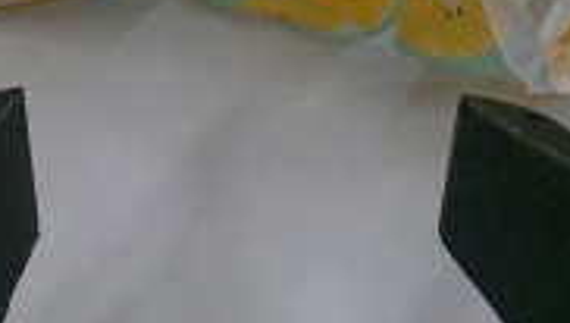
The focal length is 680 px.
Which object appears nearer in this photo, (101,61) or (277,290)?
(277,290)

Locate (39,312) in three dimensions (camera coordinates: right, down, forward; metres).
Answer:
(-0.055, 0.034, 0.147)

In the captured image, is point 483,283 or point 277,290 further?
point 277,290

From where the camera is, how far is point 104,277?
15.5cm

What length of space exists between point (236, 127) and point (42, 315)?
72 mm

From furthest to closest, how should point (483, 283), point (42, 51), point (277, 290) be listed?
1. point (42, 51)
2. point (277, 290)
3. point (483, 283)

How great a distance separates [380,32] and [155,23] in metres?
0.067

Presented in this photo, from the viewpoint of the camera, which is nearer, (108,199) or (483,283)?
(483,283)

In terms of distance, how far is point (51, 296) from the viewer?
5.88 inches

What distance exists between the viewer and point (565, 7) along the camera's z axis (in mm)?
232

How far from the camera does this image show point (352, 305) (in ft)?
0.546

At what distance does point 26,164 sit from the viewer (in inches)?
4.12

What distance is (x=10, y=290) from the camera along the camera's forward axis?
95 mm

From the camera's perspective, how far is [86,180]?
0.547 feet

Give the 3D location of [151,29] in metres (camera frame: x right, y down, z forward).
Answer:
(-0.040, -0.039, 0.197)

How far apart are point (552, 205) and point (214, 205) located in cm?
9.6

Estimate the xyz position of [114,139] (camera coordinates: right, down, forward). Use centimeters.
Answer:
(-4.5, -0.6, 17.5)

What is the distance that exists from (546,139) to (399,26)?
0.088m

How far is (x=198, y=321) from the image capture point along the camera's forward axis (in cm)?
15.5

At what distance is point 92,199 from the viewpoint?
164mm

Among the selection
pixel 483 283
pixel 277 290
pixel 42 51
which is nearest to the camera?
pixel 483 283

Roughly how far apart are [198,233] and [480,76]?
0.105 metres
